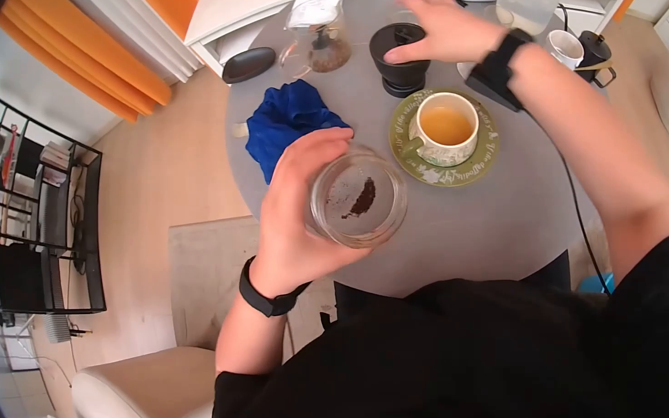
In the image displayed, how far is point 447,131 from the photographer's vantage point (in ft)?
1.216

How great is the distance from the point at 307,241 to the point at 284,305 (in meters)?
0.092

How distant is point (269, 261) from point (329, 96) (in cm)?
34.3

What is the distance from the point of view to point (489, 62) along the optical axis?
8.11 inches

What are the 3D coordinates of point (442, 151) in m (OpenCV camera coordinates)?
(0.138, -0.076, 0.343)

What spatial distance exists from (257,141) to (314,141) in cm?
22.6

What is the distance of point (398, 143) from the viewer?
1.282 ft

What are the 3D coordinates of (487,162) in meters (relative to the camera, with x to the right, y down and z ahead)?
(0.215, -0.068, 0.355)

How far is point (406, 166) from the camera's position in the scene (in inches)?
14.91

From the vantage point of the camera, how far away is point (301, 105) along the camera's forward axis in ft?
1.358

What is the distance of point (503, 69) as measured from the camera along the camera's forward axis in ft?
0.642

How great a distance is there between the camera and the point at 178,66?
1.251 meters

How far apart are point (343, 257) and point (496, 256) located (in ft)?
0.822

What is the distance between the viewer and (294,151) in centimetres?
20.2

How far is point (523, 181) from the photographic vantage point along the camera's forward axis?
1.189ft

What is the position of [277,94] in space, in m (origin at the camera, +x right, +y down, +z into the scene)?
(-0.097, -0.182, 0.423)
